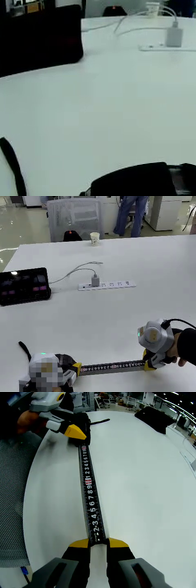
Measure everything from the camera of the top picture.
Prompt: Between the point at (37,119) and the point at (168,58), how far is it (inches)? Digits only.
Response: 12

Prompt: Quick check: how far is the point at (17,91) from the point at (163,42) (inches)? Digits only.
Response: 16

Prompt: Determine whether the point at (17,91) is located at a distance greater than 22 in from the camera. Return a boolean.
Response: False

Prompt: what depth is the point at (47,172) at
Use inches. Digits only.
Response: 8

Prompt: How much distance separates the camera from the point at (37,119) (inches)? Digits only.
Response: 11

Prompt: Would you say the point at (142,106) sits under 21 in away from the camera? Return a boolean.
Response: True

